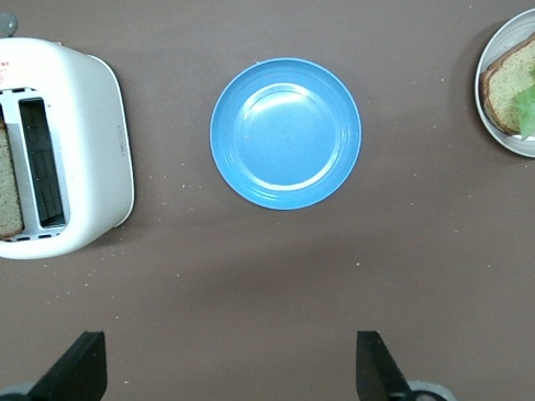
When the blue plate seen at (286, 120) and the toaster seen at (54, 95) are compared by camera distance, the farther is the blue plate.
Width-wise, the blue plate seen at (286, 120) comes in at 19.6 cm.
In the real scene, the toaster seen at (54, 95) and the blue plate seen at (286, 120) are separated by 28.5 cm, point to point.
